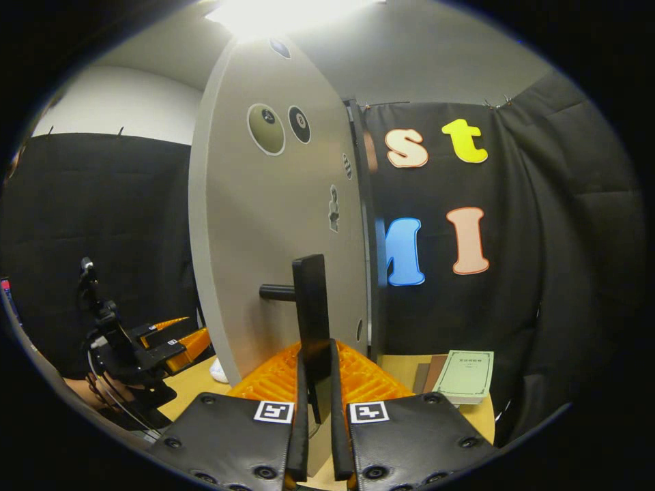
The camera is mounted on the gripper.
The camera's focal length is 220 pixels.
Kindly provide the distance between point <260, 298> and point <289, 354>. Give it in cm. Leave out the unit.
4.4

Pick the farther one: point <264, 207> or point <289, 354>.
point <264, 207>

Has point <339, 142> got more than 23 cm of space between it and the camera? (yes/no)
Yes

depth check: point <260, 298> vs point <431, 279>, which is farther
point <431, 279>

